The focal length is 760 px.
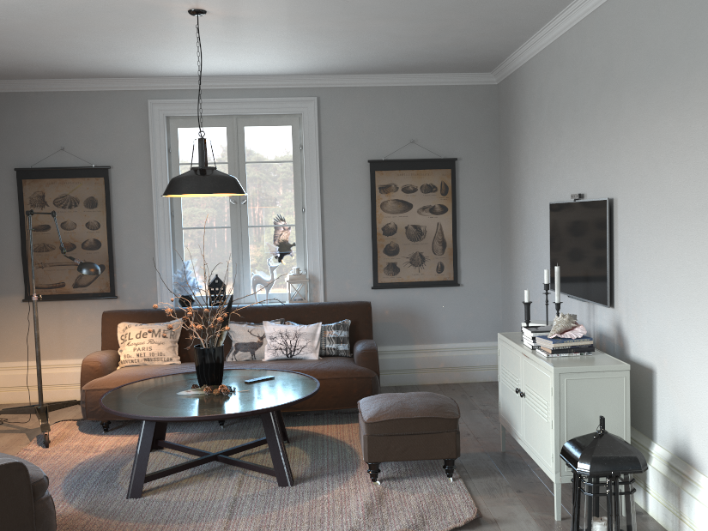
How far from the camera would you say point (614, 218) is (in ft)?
13.6

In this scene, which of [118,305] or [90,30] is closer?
[90,30]

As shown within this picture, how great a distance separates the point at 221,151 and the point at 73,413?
250 centimetres

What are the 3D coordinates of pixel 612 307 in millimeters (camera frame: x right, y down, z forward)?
(1444, 235, 4206)

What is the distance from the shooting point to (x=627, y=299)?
3990 mm

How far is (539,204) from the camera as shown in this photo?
5.55 meters

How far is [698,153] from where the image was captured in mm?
3187

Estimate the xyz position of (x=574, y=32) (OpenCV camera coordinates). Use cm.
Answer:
(137, -145, 468)

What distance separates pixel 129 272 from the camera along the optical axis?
6.66 m

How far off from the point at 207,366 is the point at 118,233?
2.52 m

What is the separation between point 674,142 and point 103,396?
3421 mm

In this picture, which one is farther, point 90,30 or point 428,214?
point 428,214

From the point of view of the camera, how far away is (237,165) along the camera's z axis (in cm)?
668

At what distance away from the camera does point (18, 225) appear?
659cm

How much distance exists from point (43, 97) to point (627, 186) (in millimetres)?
4922

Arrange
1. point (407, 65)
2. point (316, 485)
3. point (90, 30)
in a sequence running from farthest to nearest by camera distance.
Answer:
1. point (407, 65)
2. point (90, 30)
3. point (316, 485)

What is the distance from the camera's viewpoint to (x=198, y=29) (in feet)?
14.8

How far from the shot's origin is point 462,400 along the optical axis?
20.2ft

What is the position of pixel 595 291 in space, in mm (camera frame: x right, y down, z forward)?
(1395, 149, 4358)

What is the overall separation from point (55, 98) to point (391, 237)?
3.09m

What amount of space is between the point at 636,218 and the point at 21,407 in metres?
4.49

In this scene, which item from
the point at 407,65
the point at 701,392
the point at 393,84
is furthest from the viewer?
the point at 393,84
